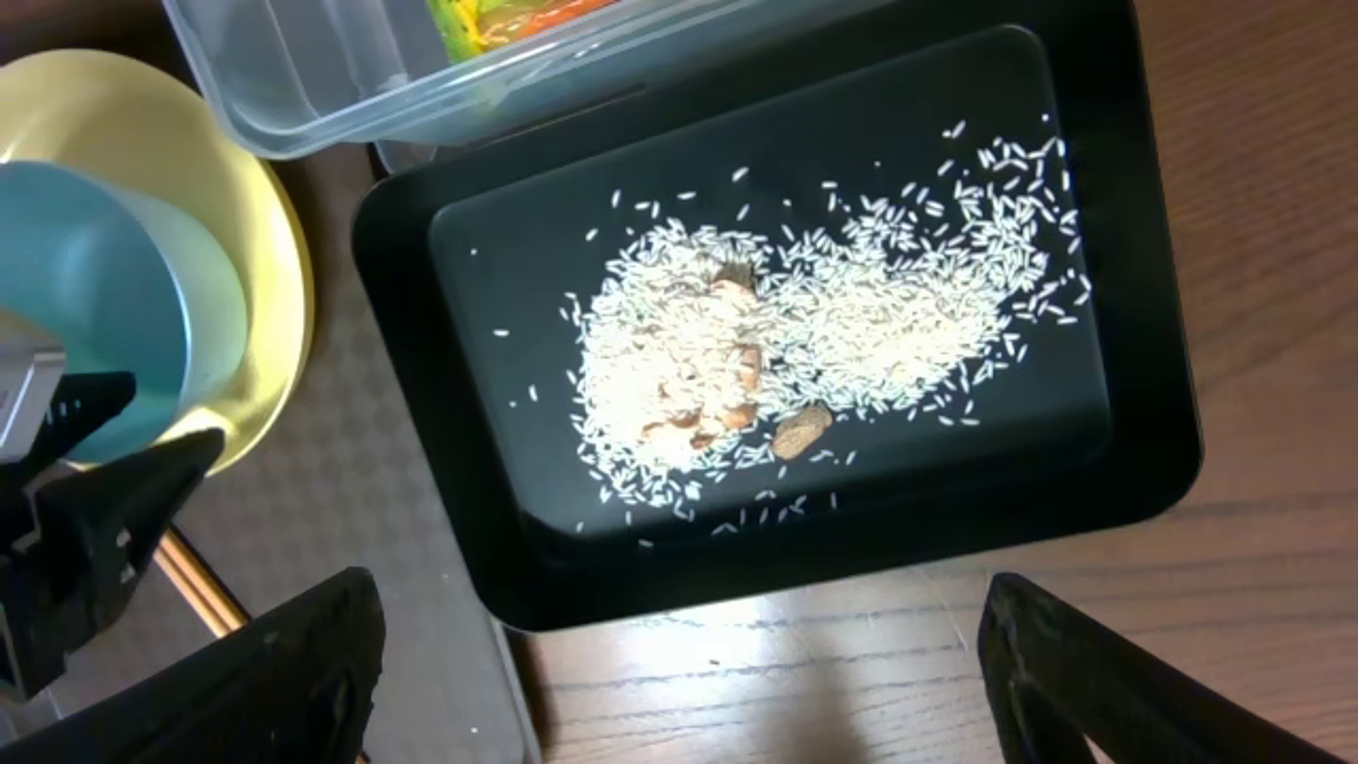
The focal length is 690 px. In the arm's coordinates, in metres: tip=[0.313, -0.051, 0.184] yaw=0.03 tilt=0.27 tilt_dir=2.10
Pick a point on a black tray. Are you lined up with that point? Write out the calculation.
Black tray: at (832, 107)
Going straight down, the gripper lands at: (736, 381)
Gap right in the picture ≈ 0.033 m
Gap up in the picture ≈ 0.104 m
Picture right, in the arm's axes = (cos(yaw), sin(yaw)) = (cos(0.03), sin(0.03)) = (1.000, 0.030)
Picture up, in the arm's axes = (-sin(yaw), cos(yaw)) = (-0.030, 1.000)
Move = gap right × picture right + gap up × picture up = 0.033 × (1.000, 0.030) + 0.104 × (-0.030, 1.000) = (0.030, 0.105) m
Target = tip + move = (0.313, -0.051) + (0.030, 0.105) = (0.343, 0.054) m
Length of the move = √(0.030² + 0.105²) = 0.109 m
Lined up (within 0.02 m)? 0.109 ≥ 0.02, so no
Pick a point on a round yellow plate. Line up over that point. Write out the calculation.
Round yellow plate: at (100, 115)
Going straight down, the gripper lands at: (736, 381)
Gap right in the picture ≈ -0.272 m
Gap up in the picture ≈ 0.107 m
Picture right, in the arm's axes = (cos(yaw), sin(yaw)) = (cos(0.03), sin(0.03)) = (1.000, 0.030)
Picture up, in the arm's axes = (-sin(yaw), cos(yaw)) = (-0.030, 1.000)
Move = gap right × picture right + gap up × picture up = -0.272 × (1.000, 0.030) + 0.107 × (-0.030, 1.000) = (-0.275, 0.099) m
Target = tip + move = (0.313, -0.051) + (-0.275, 0.099) = (0.038, 0.048) m
Length of the move = √((-0.275)² + 0.099²) = 0.292 m
Lined up before the move (within 0.02 m)? 0.292 ≥ 0.02, so no
